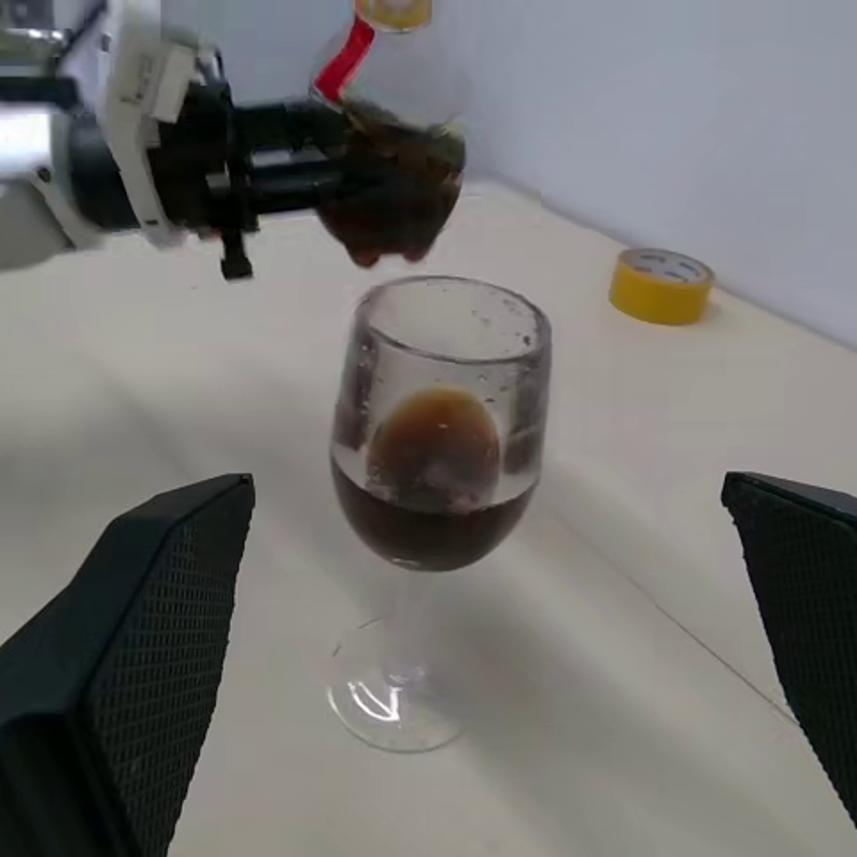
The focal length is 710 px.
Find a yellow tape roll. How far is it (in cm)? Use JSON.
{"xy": [659, 286], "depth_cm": 59.2}
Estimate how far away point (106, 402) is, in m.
0.444
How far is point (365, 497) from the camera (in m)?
0.224
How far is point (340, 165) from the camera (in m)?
0.282
